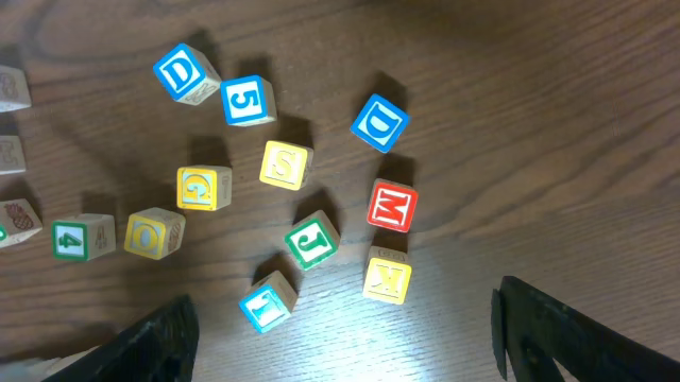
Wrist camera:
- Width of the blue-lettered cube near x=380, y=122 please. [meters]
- 0.030 m.
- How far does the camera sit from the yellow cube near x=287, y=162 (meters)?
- 0.244 m.
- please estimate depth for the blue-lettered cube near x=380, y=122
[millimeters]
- 235 mm.
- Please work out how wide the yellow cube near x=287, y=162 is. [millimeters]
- 33 mm.
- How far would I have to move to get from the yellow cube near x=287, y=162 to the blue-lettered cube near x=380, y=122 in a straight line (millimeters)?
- 71 mm.
